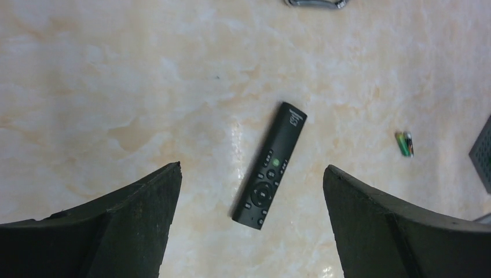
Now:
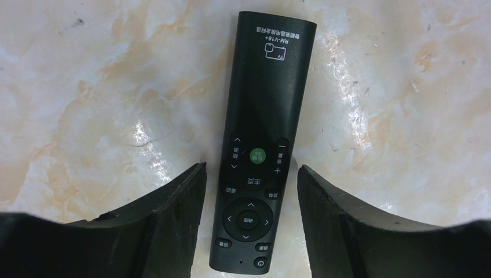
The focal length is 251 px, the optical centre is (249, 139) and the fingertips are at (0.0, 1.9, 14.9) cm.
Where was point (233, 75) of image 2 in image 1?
[275, 124]
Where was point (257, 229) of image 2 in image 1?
[265, 200]
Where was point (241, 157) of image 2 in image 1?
[269, 161]
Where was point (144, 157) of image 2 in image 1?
[219, 150]
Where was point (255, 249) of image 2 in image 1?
[260, 212]
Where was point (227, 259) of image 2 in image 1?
[246, 216]
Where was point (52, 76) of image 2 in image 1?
[193, 94]
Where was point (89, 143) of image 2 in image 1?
[194, 133]
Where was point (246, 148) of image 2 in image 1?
[272, 157]
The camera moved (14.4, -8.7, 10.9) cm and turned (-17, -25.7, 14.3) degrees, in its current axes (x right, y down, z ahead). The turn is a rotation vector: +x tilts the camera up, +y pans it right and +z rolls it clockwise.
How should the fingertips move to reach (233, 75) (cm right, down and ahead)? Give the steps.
Match in image 1: (275, 124)
Lens distortion: small
Without the rotation = (275, 124) rotated by (17, 25.7, -14.3) degrees = (393, 11)
Shift in x = 393 - 233 = 160 px
Pixels from centre = 393 - 249 = 144 px
Depth = (focal length * move right - pixels from centre * move ahead) / shift = (251 * 14.4 - 144 * 10.9) / 160 = (3614.4 - 1569.6) / 160 = 2044.8 / 160 = 12.8 cm
Right of the camera = (x - centre x) * depth / focal length = (233 - 249) * 12.8 / 251 = -0.8 cm
Down from the camera = (y - centre y) * depth / focal length = (75 - 139) * 12.8 / 251 = -3.3 cm
From the fingertips = (right, down, depth) - fingertips = (-0.8, -3.3, 12.8) - (0.0, 1.9, 14.9) = (-0.8, -5.2, -2.1) cm
Is that point where the fingertips would close? no
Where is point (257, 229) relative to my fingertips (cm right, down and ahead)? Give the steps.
Match in image 1: (265, 200)
Lens distortion: small
Without the rotation = (265, 200) rotated by (17, 25.7, -14.3) degrees = (395, 105)
Shift in x = 395 - 257 = 138 px
Pixels from centre = 395 - 249 = 146 px
Depth = (focal length * move right - pixels from centre * move ahead) / shift = (251 * 14.4 - 146 * 10.9) / 138 = (3614.4 - 1591.4) / 138 = 2023 / 138 = 14.7 cm
Right of the camera = (x - centre x) * depth / focal length = (257 - 249) * 14.7 / 251 = 0.5 cm
Down from the camera = (y - centre y) * depth / focal length = (229 - 139) * 14.7 / 251 = 5.3 cm
From the fingertips = (right, down, depth) - fingertips = (0.5, 5.3, 14.7) - (0.0, 1.9, 14.9) = (0.5, 3.4, -0.2) cm
Is that point where the fingertips would close? no
